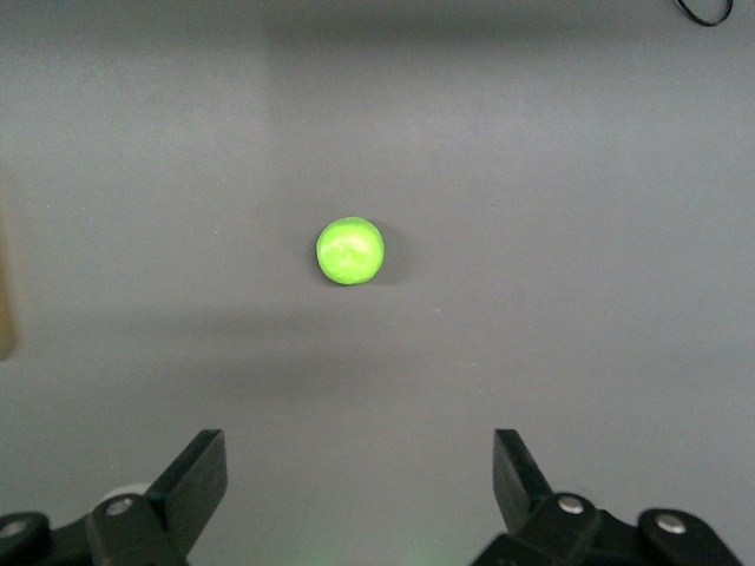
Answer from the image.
(1) Would you mind estimating how wide the apple at 350,250 is (cm)? Just the number.
Solution: 7.8
